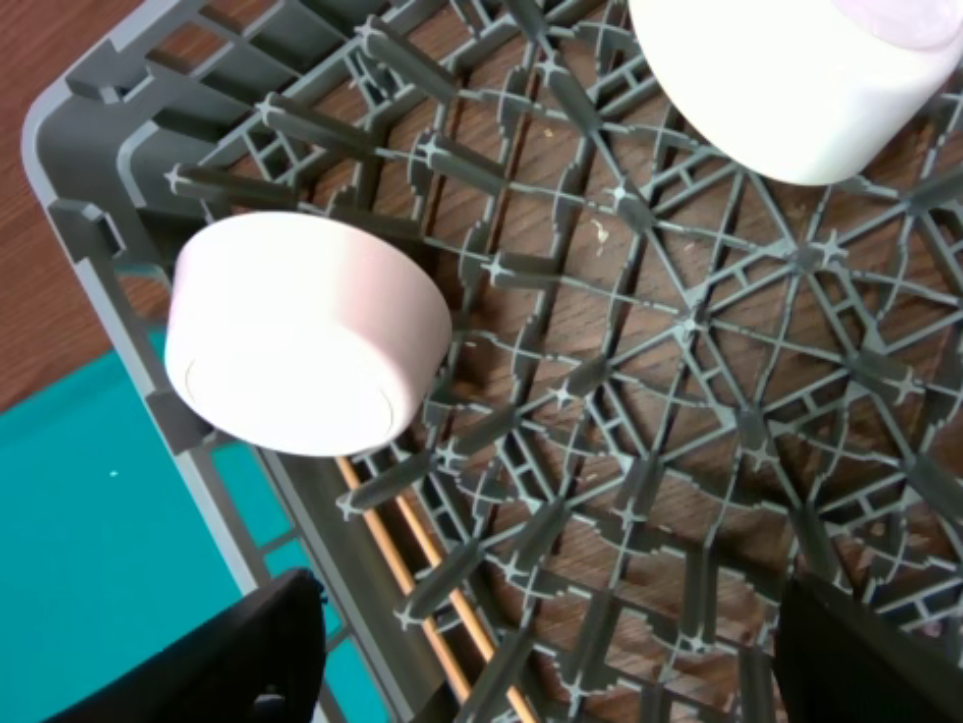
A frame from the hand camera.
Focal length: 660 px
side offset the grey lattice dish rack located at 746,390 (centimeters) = right: 9
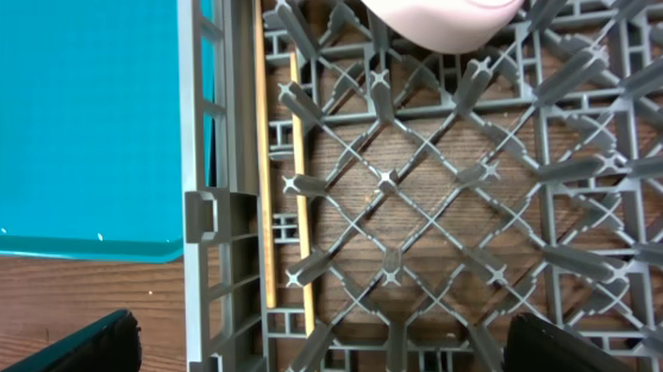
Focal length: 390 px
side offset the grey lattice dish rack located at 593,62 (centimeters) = right: 14
